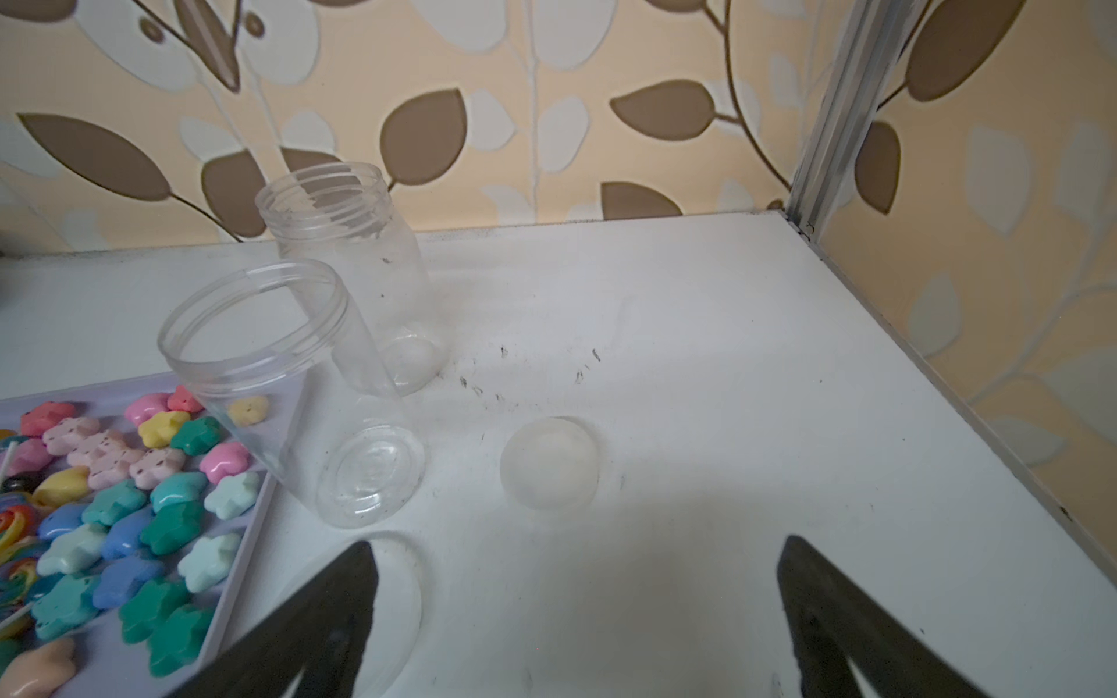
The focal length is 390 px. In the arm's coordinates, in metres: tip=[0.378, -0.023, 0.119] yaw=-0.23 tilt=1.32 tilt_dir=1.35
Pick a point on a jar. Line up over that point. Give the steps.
Jar: pixel (335, 221)
Going straight down, the gripper lands at: (580, 677)
Gap right in the image: about -0.128 m
Gap up in the image: about 0.162 m
Image right, in the arm's axes = (cos(yaw), sin(yaw)) = (cos(-0.23), sin(-0.23)) = (0.974, -0.228)
Image up, in the arm's axes = (-sin(yaw), cos(yaw)) = (0.228, 0.974)
Move = gap right * image right + gap up * image up = -0.128 * (0.974, -0.228) + 0.162 * (0.228, 0.974) = (-0.088, 0.187) m
New position = tip + move = (0.378, -0.023) + (-0.088, 0.187) = (0.290, 0.164) m
Distance to move = sqrt((-0.088)^2 + 0.187^2) = 0.207 m
Lined up already (within 0.02 m)? 0.207 >= 0.02, so no
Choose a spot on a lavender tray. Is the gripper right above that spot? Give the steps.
Lavender tray: pixel (110, 662)
Going straight down, the gripper lands at: (580, 677)
Gap right in the image: about -0.210 m
Gap up in the image: about 0.004 m
Image right, in the arm's axes = (cos(yaw), sin(yaw)) = (cos(-0.23), sin(-0.23)) = (0.974, -0.228)
Image up, in the arm's axes = (-sin(yaw), cos(yaw)) = (0.228, 0.974)
Move = gap right * image right + gap up * image up = -0.210 * (0.974, -0.228) + 0.004 * (0.228, 0.974) = (-0.204, 0.052) m
New position = tip + move = (0.378, -0.023) + (-0.204, 0.052) = (0.174, 0.029) m
Distance to move = sqrt((-0.204)^2 + 0.052^2) = 0.211 m
Lined up (within 0.02 m)? 0.211 >= 0.02, so no
